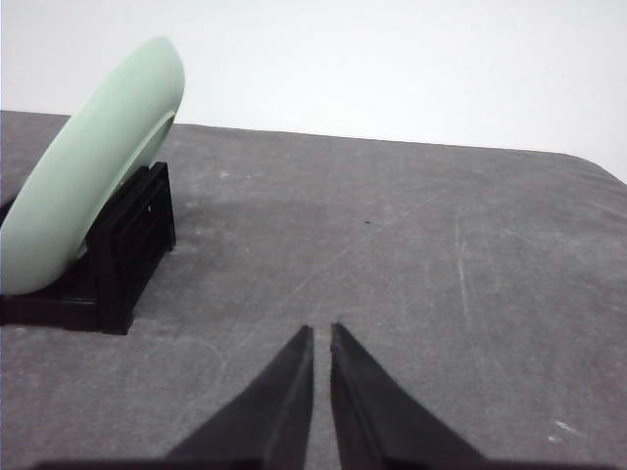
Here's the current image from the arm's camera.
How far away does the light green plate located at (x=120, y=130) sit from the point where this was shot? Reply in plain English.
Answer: Somewhere near 23 centimeters.
